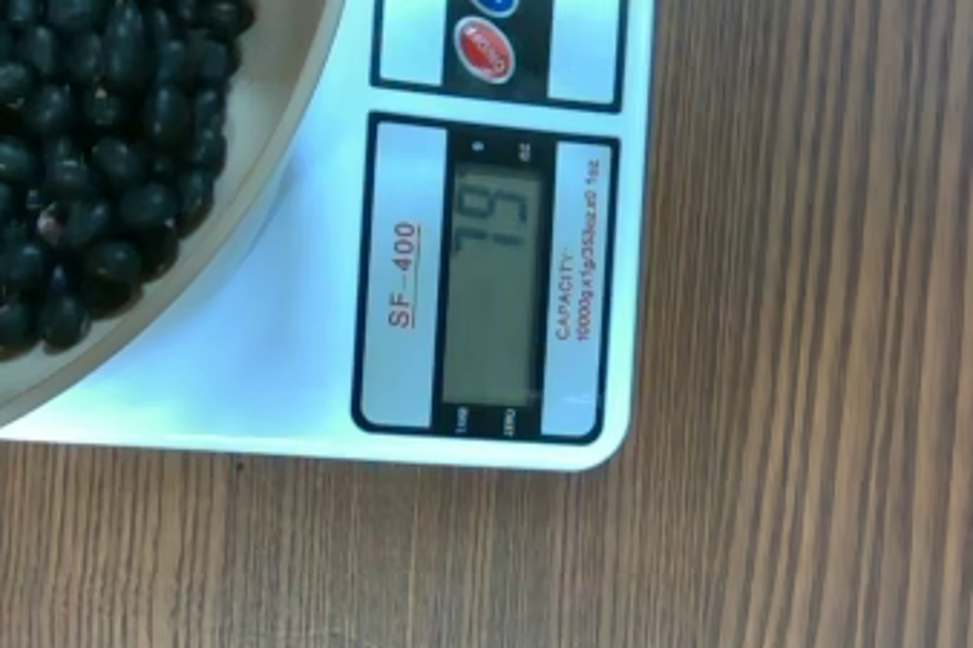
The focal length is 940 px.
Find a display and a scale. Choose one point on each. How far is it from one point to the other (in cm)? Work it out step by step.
Display: at (487, 378), depth ≈ 20.3 cm
Scale: at (410, 335), depth ≈ 20.0 cm
Offset across the image ≈ 1.9 cm
Depth offset = 20.3 - 20.0 = 0.3 cm
Total distance = √(offset across the image² + depth offset²) = √(1.9² + 0.3²) = 1.9 cm
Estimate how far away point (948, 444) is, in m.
0.224
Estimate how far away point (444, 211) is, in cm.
20.0
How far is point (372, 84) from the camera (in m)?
0.197
